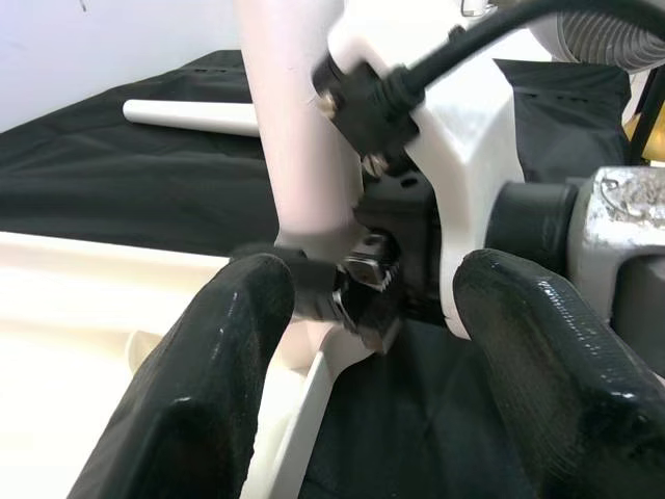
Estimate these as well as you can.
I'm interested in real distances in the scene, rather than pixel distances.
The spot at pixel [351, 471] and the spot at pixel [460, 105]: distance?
Approx. 4.8 inches

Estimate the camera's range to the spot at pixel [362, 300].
Approx. 4.9 inches

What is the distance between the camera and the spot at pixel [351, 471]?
Approx. 5.6 inches

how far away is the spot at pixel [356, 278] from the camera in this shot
Approx. 4.8 inches

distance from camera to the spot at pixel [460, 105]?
Approx. 4.0 inches

